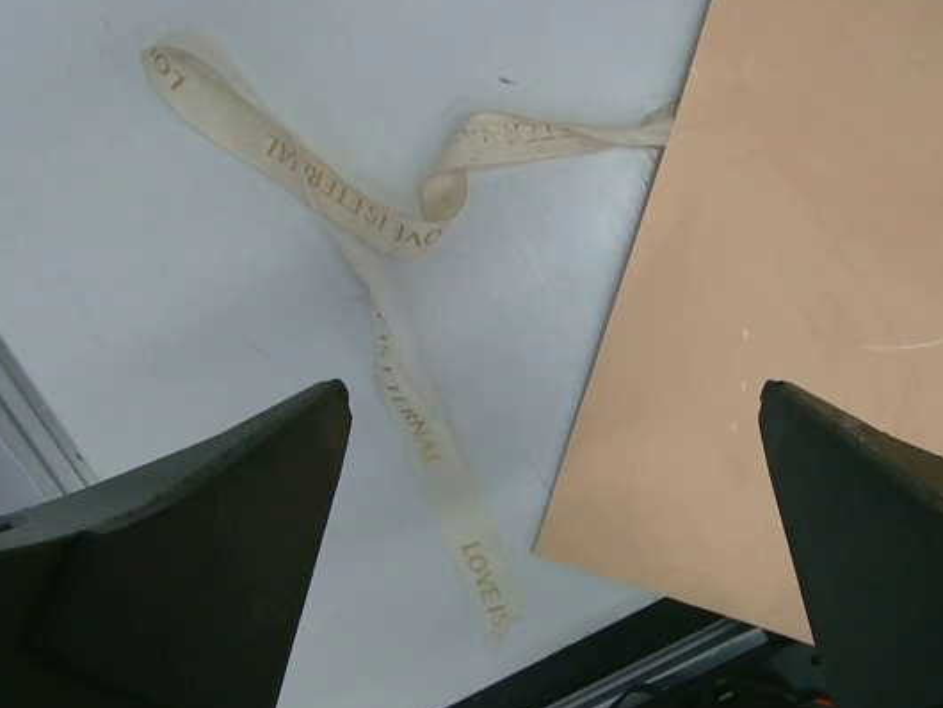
fingertips to the cream ribbon under 0.1 m? True or false?
False.
